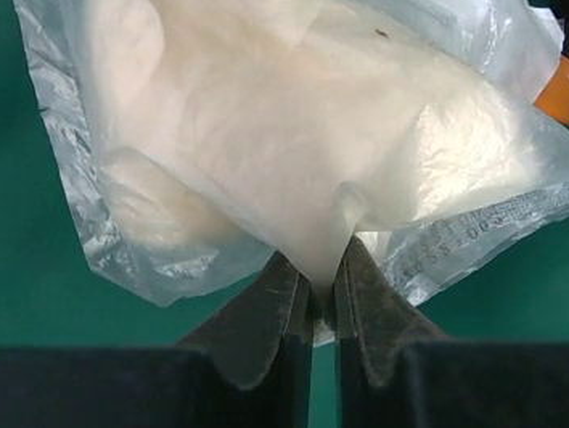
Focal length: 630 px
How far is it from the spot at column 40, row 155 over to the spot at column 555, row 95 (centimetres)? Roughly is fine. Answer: About 14 cm.
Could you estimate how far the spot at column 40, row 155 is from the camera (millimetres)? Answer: Somewhere near 173 mm.
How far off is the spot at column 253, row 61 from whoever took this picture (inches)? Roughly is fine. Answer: Approximately 5 in.
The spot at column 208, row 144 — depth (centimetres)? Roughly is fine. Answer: Roughly 13 cm.
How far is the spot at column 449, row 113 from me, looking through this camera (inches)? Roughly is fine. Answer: Roughly 5 in.
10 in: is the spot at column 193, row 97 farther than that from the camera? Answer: No.
